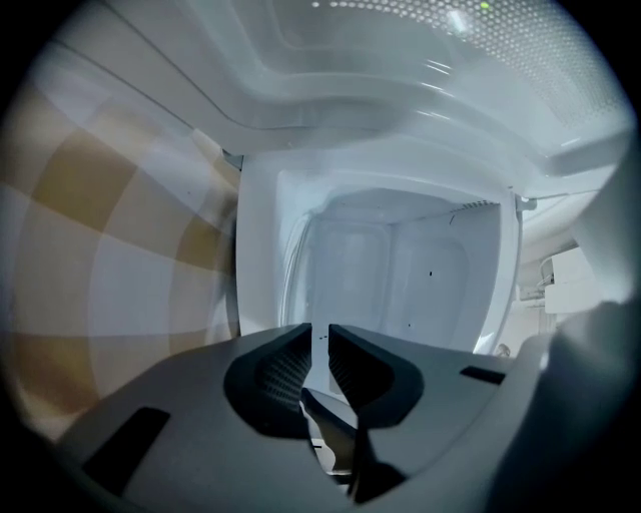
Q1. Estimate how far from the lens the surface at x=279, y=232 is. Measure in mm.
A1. About 106 mm from the camera.

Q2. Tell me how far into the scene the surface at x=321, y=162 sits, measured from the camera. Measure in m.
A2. It's 0.084 m away.

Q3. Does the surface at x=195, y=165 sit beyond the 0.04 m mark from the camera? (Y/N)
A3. Y

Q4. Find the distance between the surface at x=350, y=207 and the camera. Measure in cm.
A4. Estimated at 27.1 cm.

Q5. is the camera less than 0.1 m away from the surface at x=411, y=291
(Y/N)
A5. N

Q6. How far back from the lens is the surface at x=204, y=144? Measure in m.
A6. 0.065 m, roughly.

